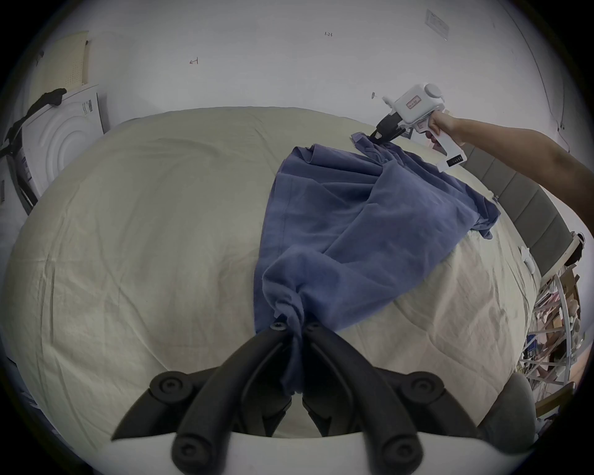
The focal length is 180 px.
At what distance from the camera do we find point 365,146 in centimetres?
36.2

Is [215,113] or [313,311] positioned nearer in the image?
[313,311]

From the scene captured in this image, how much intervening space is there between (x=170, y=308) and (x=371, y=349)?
0.15 meters

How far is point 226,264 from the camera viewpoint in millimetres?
136

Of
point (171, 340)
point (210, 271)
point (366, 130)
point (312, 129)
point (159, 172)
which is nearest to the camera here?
point (171, 340)

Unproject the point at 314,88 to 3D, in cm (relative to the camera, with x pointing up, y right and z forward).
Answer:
(77.8, 8.7, 69.3)

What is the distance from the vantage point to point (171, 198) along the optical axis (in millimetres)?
171

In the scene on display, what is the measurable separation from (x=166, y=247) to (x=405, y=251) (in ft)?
0.78

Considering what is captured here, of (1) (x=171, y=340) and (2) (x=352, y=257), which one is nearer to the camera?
(1) (x=171, y=340)

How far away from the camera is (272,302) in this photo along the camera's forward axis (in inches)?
4.36

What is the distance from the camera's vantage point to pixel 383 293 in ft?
0.43

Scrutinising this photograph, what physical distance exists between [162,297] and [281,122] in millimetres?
505

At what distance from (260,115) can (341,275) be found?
57.3cm

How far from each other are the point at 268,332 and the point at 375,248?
125 mm

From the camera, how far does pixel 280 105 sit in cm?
74.2

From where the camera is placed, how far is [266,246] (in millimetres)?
151

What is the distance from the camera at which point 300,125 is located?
1.428 ft

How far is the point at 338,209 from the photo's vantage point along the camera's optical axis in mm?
199

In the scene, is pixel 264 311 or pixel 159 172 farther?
pixel 159 172

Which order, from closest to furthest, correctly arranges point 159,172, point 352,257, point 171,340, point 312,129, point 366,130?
point 171,340
point 352,257
point 159,172
point 312,129
point 366,130

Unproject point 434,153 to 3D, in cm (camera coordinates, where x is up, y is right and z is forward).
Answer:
(48.9, 79.3, 73.3)

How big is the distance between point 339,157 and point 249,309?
0.787ft

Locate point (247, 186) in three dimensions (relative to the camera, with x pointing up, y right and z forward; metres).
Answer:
(0.064, -0.061, 0.204)
